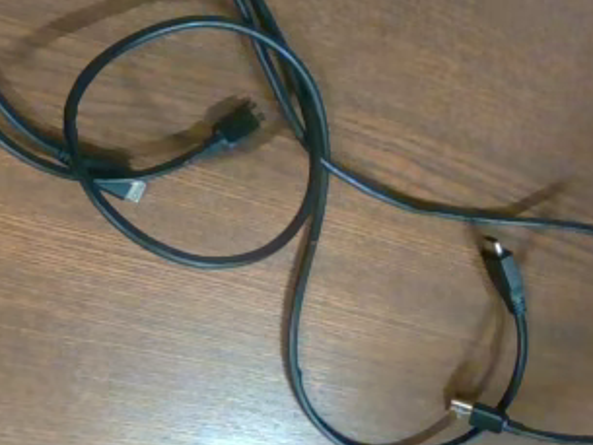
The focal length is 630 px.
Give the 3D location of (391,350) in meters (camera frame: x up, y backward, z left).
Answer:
(-0.077, -0.391, -0.055)

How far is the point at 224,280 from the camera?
34.0 centimetres

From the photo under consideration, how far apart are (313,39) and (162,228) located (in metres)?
0.129

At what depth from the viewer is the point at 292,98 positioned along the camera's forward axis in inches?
13.57

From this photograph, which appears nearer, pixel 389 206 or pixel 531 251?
pixel 389 206

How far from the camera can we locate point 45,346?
0.301 m

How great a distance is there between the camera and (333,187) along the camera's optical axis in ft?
1.189

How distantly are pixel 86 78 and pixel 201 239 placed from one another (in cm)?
10.0

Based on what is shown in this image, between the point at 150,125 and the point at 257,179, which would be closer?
the point at 150,125

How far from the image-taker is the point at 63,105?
294 millimetres

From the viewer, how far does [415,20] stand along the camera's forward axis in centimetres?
37.3

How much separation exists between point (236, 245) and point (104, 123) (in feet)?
0.312

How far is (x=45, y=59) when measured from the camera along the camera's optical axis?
0.288 m

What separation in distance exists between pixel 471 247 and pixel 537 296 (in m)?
0.062

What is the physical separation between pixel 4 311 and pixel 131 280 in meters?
0.065

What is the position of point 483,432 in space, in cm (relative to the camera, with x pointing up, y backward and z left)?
(-13.6, -42.9, -11.7)

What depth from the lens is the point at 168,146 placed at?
319 mm

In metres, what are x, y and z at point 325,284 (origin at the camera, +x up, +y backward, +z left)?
(-0.035, -0.367, -0.015)

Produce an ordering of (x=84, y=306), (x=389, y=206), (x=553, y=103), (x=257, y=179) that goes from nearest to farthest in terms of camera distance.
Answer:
(x=84, y=306), (x=257, y=179), (x=389, y=206), (x=553, y=103)

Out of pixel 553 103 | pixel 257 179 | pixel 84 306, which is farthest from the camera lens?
pixel 553 103

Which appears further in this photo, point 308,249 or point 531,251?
point 531,251

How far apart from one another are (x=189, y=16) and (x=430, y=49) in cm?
14.2

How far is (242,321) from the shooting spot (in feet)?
1.137
